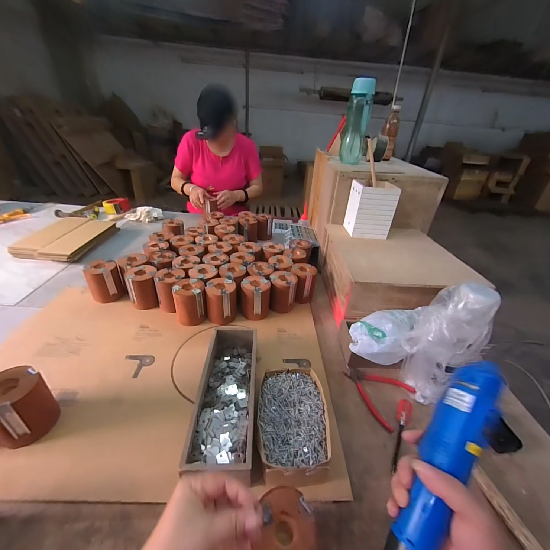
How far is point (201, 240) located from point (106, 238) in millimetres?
466

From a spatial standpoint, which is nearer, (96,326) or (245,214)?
(96,326)

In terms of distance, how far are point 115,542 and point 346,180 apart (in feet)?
2.922

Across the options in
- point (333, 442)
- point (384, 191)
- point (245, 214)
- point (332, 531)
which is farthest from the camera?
point (245, 214)

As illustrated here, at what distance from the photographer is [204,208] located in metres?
1.267

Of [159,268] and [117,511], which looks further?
[159,268]

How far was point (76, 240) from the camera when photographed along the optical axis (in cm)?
96.4

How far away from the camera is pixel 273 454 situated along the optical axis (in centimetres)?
39.0

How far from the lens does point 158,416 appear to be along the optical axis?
0.472 meters

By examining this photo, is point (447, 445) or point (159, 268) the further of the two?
point (159, 268)

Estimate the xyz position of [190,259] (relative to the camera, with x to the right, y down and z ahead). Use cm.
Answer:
(-25.5, -4.5, 76.9)

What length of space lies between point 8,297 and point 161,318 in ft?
1.446

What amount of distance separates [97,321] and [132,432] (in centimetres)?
33.1

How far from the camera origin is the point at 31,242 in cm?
88.8

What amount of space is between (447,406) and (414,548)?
0.413 feet

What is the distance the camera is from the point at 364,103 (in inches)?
30.19

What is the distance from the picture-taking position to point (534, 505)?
1.321 feet

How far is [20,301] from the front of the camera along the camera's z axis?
702 millimetres

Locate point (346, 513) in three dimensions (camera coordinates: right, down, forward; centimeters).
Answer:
(10.4, 35.0, 37.5)

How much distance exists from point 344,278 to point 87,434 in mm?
610

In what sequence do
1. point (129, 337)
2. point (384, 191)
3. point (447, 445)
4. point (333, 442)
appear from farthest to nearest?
point (384, 191), point (129, 337), point (333, 442), point (447, 445)

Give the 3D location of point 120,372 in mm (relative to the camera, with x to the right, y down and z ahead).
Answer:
(-323, 205, 536)

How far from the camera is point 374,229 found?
758 millimetres
